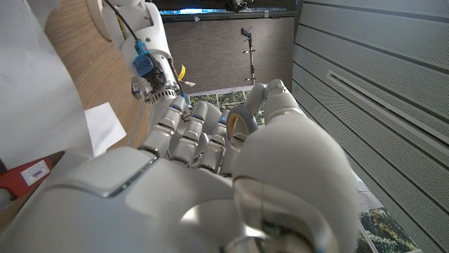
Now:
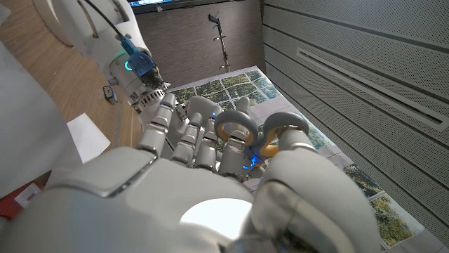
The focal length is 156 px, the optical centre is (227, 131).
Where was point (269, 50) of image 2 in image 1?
[297, 68]
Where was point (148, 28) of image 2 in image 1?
[184, 35]
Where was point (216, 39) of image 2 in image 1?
[245, 52]
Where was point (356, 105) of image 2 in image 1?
[390, 140]
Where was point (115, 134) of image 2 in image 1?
[134, 127]
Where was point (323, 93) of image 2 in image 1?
[352, 121]
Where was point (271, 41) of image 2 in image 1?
[301, 60]
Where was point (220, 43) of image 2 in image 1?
[249, 56]
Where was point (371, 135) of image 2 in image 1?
[406, 177]
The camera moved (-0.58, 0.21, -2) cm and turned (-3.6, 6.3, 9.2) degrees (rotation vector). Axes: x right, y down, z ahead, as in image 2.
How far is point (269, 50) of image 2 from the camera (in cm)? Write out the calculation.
In image 1: (297, 68)
Lens distortion: small, but non-square pixels can throw off triangulation
Estimated depth ≈ 213.9 cm
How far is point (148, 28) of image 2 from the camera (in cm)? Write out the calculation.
In image 1: (184, 35)
Lens distortion: small, but non-square pixels can throw off triangulation
Estimated depth ≈ 158.7 cm
